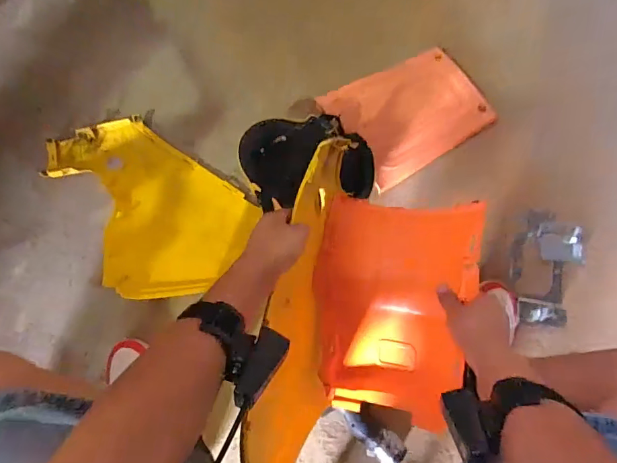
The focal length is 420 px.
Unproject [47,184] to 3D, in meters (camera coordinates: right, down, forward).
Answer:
(-0.562, -0.101, 0.900)

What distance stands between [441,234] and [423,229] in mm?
28

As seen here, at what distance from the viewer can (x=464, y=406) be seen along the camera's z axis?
1.337 feet

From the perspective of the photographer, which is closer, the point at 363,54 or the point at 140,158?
the point at 140,158

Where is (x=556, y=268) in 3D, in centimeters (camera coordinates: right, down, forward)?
(49.3, 7.4, 83.2)

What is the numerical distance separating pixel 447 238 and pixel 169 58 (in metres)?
0.86

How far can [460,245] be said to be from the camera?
59.4cm

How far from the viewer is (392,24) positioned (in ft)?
4.26

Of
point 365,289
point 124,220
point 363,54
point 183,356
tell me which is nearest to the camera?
point 183,356

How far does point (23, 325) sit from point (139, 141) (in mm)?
429

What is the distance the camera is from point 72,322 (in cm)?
79.2

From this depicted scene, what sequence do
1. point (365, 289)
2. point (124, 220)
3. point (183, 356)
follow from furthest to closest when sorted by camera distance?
point (124, 220), point (365, 289), point (183, 356)

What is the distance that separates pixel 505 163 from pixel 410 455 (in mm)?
715

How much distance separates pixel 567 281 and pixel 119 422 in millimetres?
850

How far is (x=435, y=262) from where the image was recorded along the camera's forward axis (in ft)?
2.02

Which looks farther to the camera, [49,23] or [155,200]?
[49,23]

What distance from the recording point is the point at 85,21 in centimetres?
108.2

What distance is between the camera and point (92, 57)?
3.434ft

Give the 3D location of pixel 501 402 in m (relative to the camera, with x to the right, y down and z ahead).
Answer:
(0.181, 0.161, 0.392)

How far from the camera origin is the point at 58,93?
992mm

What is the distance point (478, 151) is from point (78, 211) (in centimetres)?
97.4

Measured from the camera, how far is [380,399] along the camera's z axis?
0.65 meters

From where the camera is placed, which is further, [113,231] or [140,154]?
[140,154]
